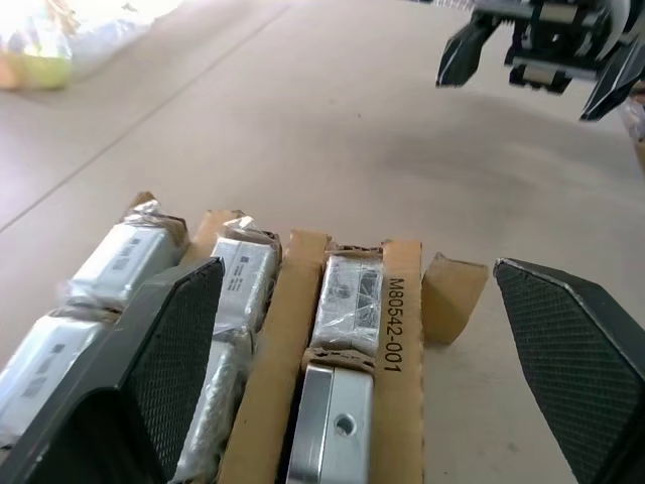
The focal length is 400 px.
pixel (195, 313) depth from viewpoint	8.4 centimetres
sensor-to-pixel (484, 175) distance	27.9 centimetres
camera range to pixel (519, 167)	28.8 centimetres
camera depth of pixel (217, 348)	13.4 centimetres
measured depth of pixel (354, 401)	13.0 centimetres
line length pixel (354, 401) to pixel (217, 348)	4.9 centimetres
